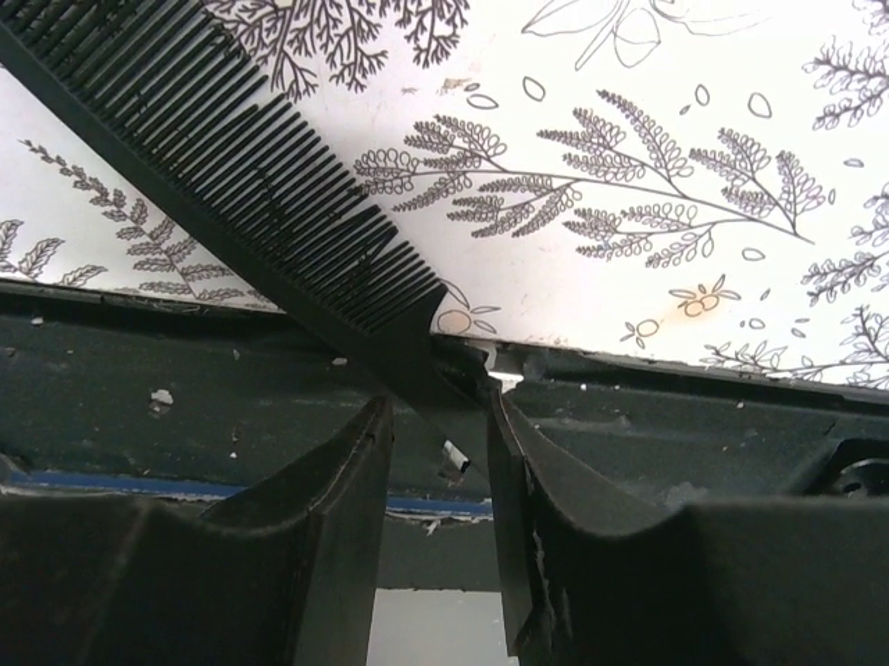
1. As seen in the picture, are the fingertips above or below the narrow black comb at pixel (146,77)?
Below.
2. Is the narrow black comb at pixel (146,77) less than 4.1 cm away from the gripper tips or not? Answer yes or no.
No.
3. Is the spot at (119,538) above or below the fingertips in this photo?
Below.
